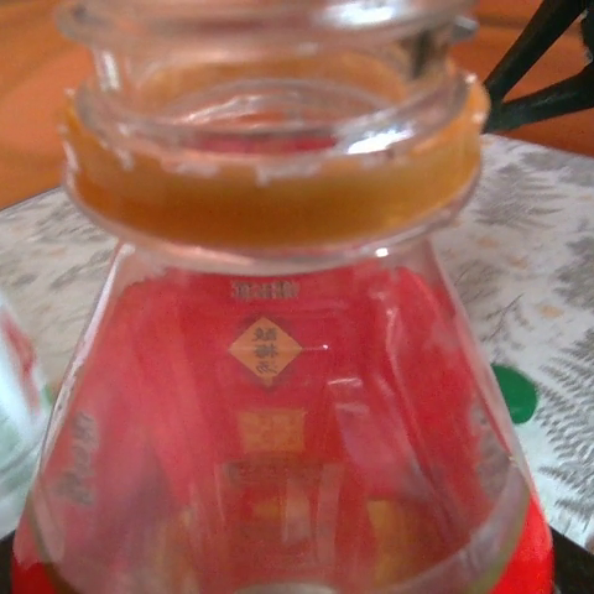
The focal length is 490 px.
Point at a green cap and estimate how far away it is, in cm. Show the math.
Position in the image: (512, 394)
Edges: (510, 367), (530, 419)
Span in pixels = sqrt((530 - 510)^2 + (419 - 367)^2) = 56 px
True span ≈ 3.4 cm
Depth = focal length * true span / span in pixels = 490 * 3.4 / 56 = 29.8 cm
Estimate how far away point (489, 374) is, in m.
0.31
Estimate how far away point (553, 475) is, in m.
0.26
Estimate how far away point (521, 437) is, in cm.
27.6
